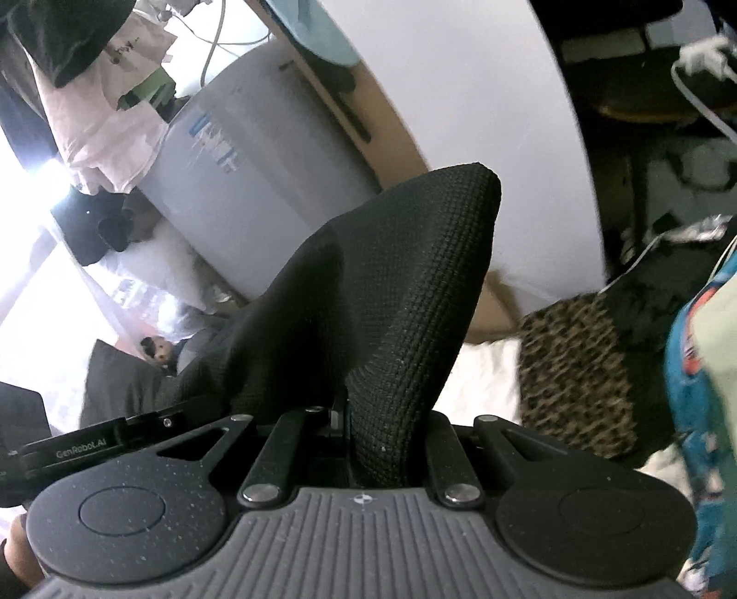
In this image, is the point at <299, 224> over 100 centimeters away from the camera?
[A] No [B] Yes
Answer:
[A]
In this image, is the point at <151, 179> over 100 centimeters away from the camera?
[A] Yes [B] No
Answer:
[B]
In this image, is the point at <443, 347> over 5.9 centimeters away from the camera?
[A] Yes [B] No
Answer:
[A]
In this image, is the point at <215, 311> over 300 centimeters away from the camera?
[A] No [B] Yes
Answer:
[A]
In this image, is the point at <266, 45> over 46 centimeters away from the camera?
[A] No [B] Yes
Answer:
[B]
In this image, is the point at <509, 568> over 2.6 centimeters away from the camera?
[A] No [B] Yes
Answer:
[B]
